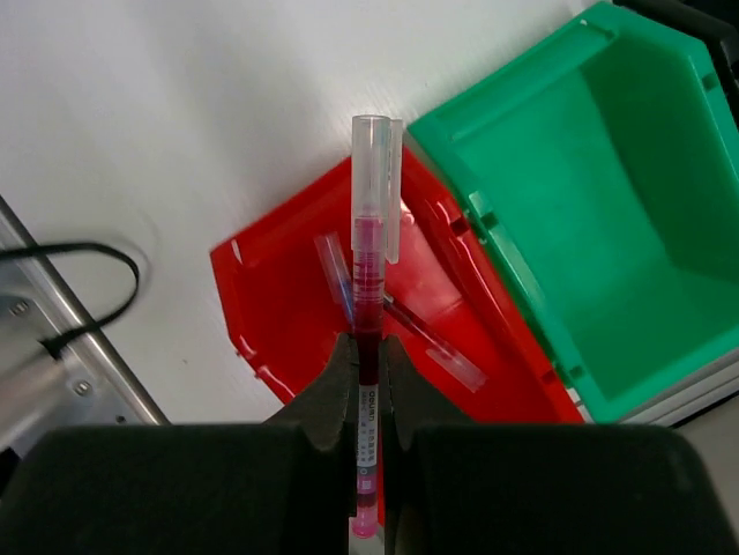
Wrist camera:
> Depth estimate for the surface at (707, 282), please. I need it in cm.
about 25.9 cm
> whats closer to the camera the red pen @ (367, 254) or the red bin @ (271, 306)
the red pen
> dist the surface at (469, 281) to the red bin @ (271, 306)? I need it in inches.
about 4.3 in
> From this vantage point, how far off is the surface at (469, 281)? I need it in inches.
about 9.3 in
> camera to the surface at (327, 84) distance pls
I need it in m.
about 0.261 m
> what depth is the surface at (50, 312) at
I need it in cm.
about 27.2 cm
